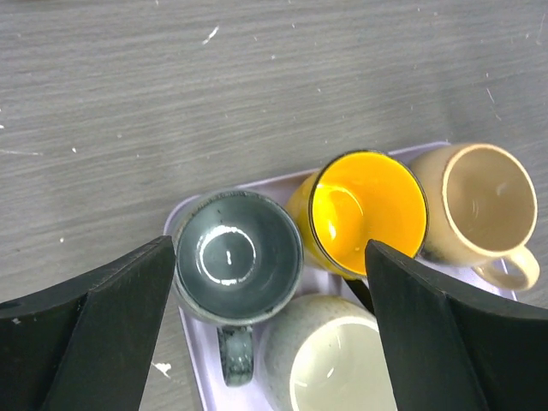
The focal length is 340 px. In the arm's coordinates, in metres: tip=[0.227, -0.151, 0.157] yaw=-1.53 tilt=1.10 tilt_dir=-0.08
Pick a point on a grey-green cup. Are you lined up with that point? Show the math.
Grey-green cup: at (237, 253)
Going straight down, the gripper lands at: (233, 258)
Error right in the picture ~ 0.003 m
Error up in the picture ~ 0.004 m
Picture right, in the arm's axes = (cos(yaw), sin(yaw)) = (cos(-1.53), sin(-1.53)) = (0.041, -0.999)
Picture up, in the arm's axes = (-sin(yaw), cos(yaw)) = (0.999, 0.041)
Move = error right * picture right + error up * picture up = 0.003 * (0.041, -0.999) + 0.004 * (0.999, 0.041) = (0.004, -0.003) m
Target = tip + move = (0.227, -0.151) + (0.004, -0.003) = (0.231, -0.154) m
Length of the move = sqrt(0.004**2 + (-0.003)**2) = 0.005 m
Lined up (within 0.02 m)? 0.005 < 0.02, so yes
